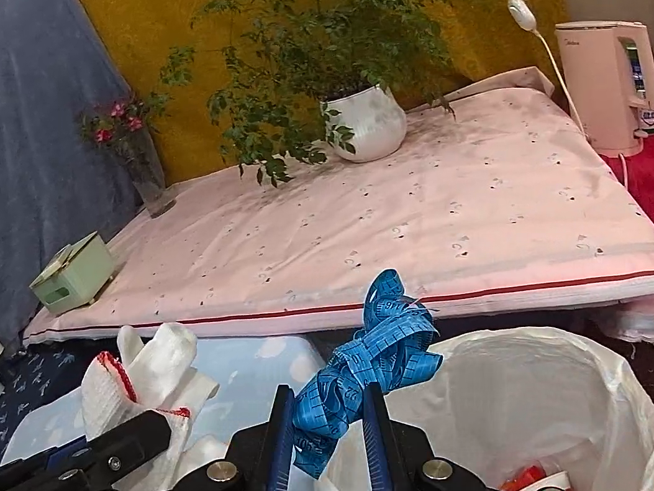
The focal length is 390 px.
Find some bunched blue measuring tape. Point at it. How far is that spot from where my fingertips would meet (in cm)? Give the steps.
Where the fingertips would meet: pixel (333, 409), depth: about 12.9 cm
Bunched blue measuring tape: pixel (368, 358), depth: about 13.7 cm
Ahead = object depth - fingertip depth = 13.7 - 12.9 = 0.8 cm
Right of the fingertips: about 1.3 cm
Down from the fingertips: about -1.7 cm
Straight-line distance = sqrt(ahead^2 + right^2 + down^2) = sqrt(0.8^2 + 1.3^2 + (-1.7)^2) = 2.3 cm
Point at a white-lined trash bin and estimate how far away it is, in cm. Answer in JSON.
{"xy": [632, 414], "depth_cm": 20.3}
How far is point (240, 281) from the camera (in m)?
0.51
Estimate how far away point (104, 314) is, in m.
0.63
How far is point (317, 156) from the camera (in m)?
0.69
